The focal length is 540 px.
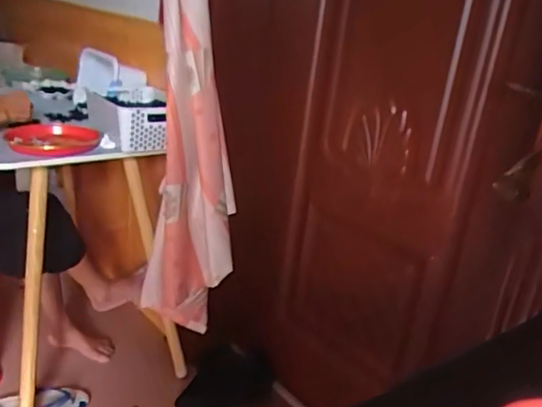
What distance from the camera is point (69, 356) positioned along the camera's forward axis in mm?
1659

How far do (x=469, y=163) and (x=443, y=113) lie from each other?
11.0cm

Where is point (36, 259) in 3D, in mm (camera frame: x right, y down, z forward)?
(-585, 139, 1318)

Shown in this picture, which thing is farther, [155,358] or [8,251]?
[155,358]

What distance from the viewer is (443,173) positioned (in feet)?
3.709

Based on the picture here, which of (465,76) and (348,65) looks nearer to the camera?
(465,76)

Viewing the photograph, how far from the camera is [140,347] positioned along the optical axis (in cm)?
172.9

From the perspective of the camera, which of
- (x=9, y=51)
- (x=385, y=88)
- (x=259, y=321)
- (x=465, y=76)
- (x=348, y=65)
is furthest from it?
(x=9, y=51)

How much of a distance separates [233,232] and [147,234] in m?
0.392

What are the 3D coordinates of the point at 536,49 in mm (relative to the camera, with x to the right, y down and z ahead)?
(445, -257, 920)

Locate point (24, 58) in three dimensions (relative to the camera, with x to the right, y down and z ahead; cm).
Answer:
(-95.7, -56.1, 204.6)

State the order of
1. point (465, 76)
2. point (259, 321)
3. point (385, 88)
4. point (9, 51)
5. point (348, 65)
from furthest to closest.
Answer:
point (9, 51)
point (259, 321)
point (385, 88)
point (348, 65)
point (465, 76)

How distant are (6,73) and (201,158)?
1.035m

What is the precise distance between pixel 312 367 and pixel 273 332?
152mm

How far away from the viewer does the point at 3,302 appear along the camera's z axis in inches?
69.44

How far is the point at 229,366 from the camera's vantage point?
5.495ft

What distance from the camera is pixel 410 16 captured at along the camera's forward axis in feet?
4.415

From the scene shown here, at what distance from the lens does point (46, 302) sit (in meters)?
1.661

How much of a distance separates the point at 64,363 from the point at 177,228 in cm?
63.4

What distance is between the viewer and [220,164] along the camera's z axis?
1.472m

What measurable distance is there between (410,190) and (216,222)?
494 millimetres

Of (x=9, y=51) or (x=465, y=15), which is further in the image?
(x=9, y=51)

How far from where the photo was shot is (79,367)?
163.5 centimetres
